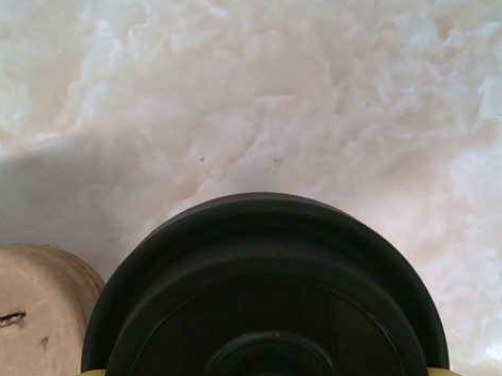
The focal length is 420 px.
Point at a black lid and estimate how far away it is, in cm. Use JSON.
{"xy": [274, 348], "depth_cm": 8.0}
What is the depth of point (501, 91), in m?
0.243
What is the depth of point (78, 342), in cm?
16.2
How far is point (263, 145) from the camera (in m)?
0.240
